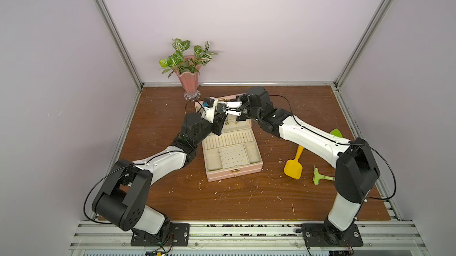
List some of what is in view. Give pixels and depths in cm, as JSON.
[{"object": "potted plant pink vase", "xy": [187, 68], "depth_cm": 103.4}, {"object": "aluminium front rail", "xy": [207, 234], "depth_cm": 76.9}]
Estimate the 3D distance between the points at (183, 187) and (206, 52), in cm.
59.8
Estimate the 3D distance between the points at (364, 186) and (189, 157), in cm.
47.5
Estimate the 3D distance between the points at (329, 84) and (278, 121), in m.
0.798
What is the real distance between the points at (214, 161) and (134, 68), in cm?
70.6
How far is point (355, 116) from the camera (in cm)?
113.9
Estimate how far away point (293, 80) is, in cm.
125.1
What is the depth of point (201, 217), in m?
0.795
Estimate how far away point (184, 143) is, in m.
0.690
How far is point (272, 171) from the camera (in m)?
0.900
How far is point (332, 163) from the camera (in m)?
0.503
